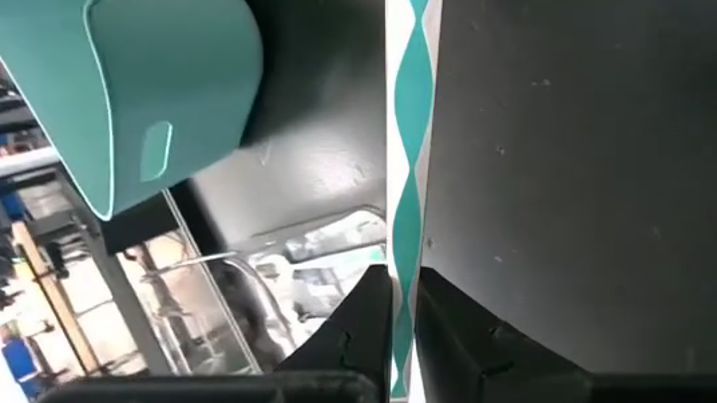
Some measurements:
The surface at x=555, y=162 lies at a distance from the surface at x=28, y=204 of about 362.1 cm.
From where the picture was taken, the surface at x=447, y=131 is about 22.7 cm away.
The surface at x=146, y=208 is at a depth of 232.7 cm.
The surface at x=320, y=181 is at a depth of 31.5 cm.
